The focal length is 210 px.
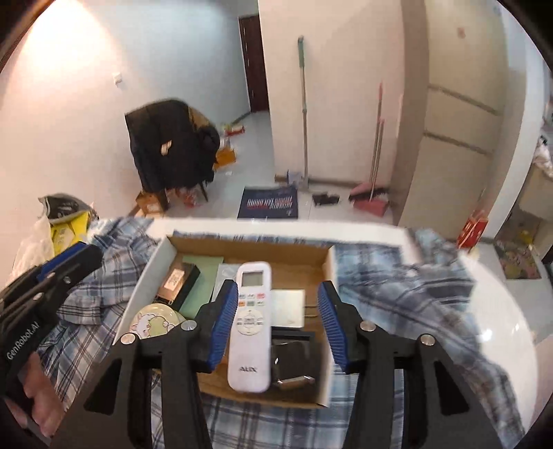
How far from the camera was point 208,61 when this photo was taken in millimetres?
2196

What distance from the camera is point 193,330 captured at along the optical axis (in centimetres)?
7.2

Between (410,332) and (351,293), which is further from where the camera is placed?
(351,293)

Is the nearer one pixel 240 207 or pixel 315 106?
pixel 315 106

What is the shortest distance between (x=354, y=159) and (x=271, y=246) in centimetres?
142.9

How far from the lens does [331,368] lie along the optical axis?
15.4 cm

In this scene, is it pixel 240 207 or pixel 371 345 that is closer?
pixel 371 345

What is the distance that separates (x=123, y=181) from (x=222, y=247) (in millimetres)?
1832

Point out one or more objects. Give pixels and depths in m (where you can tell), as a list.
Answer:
- remote control (250,325): 0.194 m
- plaid cloth (415,297): 0.203 m
- cardboard box (328,273)

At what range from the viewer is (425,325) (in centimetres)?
16.8

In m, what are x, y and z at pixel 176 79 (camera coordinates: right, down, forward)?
(-1.136, -1.732, 1.782)

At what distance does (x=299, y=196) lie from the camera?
1.618m

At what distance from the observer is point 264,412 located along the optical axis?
0.514 ft

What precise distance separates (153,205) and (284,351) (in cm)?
178.7

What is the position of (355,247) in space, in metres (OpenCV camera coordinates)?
(0.119, 0.025, 0.300)

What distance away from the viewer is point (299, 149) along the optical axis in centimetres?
152.6

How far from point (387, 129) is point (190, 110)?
4.344ft

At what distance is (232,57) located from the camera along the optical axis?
2.701 metres
